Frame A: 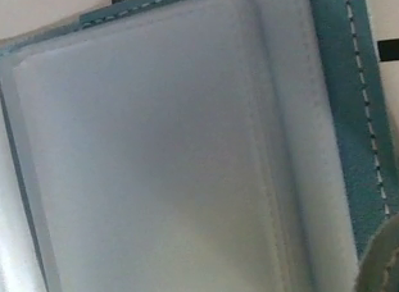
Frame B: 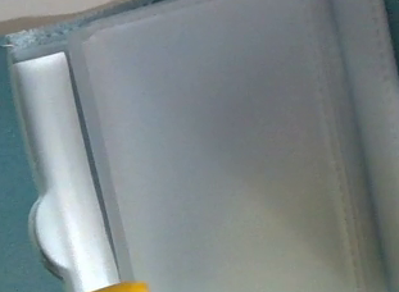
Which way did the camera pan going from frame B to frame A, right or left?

right

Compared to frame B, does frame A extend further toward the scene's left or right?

right

